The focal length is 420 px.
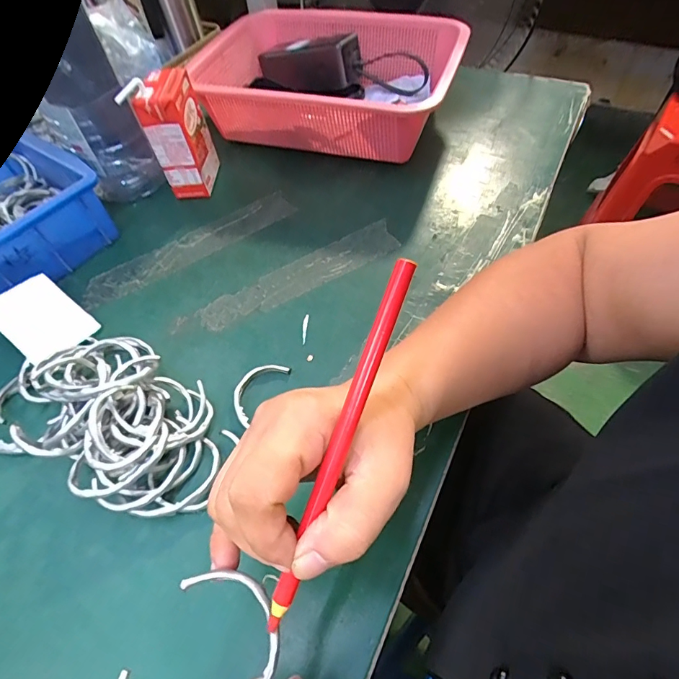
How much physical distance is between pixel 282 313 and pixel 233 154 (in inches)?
10.43

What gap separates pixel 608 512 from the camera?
19.1 cm

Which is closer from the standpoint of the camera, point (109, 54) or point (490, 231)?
point (490, 231)

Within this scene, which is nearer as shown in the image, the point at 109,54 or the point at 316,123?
the point at 316,123

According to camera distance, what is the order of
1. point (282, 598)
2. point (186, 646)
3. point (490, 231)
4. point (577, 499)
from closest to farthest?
point (282, 598) → point (577, 499) → point (186, 646) → point (490, 231)

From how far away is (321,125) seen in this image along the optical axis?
0.46m

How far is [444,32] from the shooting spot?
1.601ft

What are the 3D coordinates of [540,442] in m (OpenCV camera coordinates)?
(0.191, 0.099, 0.403)

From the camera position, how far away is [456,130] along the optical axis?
51.4 cm

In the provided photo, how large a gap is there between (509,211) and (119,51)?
547 millimetres

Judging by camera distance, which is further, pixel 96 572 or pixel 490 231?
pixel 490 231

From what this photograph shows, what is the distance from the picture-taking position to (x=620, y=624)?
0.525 feet

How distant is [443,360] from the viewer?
0.795 feet

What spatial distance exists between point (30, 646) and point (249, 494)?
20.9 cm

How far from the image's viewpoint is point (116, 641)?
24.5 cm

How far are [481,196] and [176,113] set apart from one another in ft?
1.03

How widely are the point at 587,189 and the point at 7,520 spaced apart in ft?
6.10

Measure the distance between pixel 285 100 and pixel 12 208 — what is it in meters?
0.29

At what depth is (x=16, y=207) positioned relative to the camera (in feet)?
1.35

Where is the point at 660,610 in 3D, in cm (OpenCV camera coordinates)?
(11.6, 9.8, 15.3)

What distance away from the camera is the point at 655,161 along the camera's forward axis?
38.70 inches

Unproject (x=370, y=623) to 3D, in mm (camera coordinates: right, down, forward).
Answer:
(18, 162, 242)

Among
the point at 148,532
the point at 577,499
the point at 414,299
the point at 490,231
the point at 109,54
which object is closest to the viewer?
the point at 577,499
